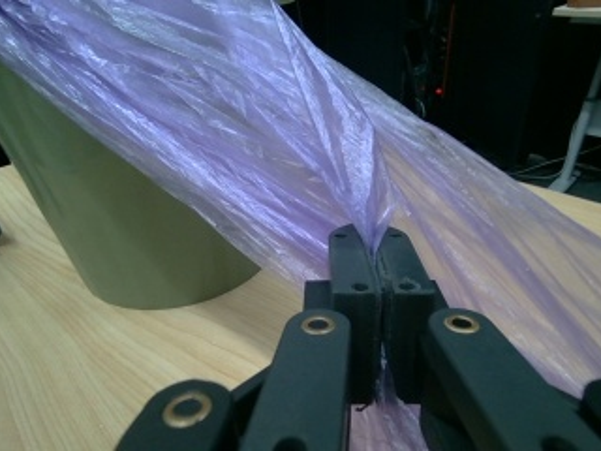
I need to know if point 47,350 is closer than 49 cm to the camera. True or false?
true
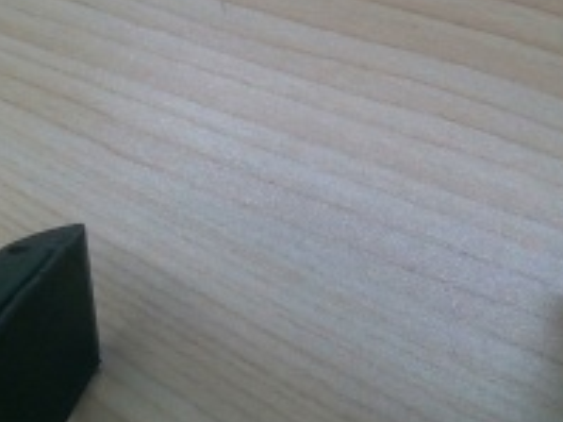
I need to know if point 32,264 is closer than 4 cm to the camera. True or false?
false
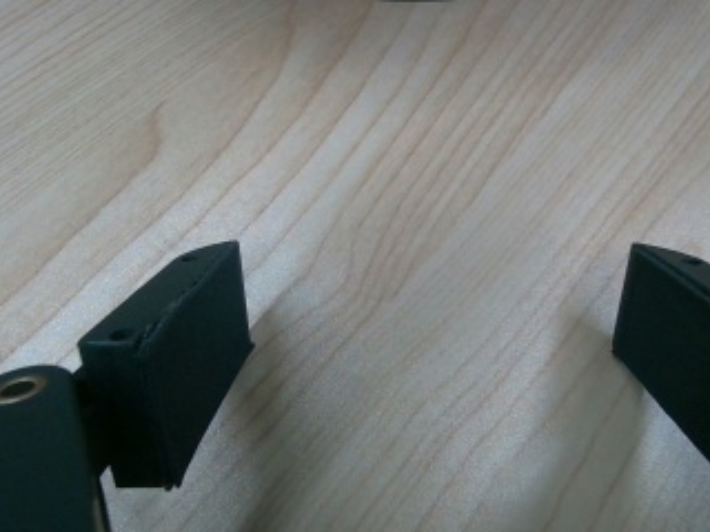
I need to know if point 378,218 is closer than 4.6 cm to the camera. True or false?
false
